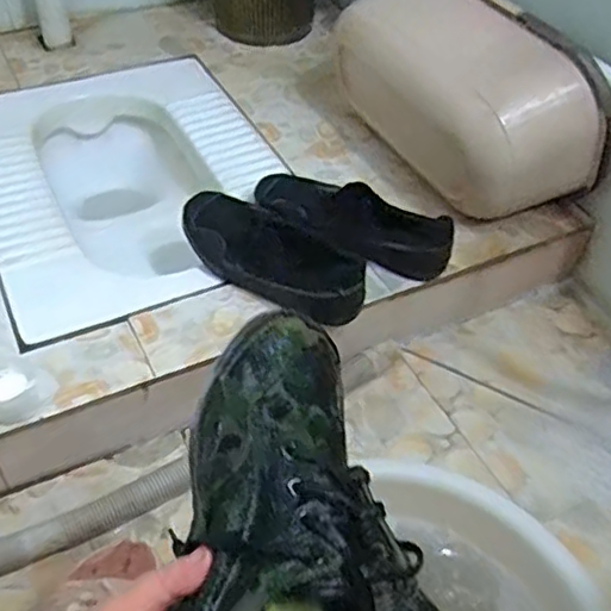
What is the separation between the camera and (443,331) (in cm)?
97.7

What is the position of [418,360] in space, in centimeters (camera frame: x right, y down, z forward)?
(14.2, 6.9, 92.6)

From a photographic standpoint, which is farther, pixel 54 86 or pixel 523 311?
pixel 54 86

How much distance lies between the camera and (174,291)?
85.7 cm

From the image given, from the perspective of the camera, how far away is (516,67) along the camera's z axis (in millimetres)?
875

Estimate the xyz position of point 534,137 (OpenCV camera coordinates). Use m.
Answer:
(0.261, -0.192, 0.843)

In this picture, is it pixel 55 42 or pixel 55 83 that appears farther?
pixel 55 42

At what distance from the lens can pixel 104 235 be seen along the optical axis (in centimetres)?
112.0

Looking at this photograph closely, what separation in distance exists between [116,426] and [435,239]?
0.420m

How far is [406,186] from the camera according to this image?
101.8 cm

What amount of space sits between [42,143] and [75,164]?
0.060 meters

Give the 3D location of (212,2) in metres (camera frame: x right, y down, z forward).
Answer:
(-0.161, -0.523, 1.266)

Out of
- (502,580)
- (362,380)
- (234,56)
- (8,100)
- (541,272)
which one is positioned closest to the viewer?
(502,580)

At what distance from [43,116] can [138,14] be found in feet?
0.930

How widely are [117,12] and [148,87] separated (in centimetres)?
19.9

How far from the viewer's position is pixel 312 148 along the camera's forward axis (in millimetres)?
1060

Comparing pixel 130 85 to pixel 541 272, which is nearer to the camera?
pixel 541 272

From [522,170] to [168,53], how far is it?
0.678 meters

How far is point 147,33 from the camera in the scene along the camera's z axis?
1249mm

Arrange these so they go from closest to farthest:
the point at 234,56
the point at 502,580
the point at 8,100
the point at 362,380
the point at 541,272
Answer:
1. the point at 502,580
2. the point at 362,380
3. the point at 541,272
4. the point at 8,100
5. the point at 234,56

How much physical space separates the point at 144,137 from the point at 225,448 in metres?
0.898

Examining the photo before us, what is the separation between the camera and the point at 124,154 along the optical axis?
1182mm

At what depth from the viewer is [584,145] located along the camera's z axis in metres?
0.862
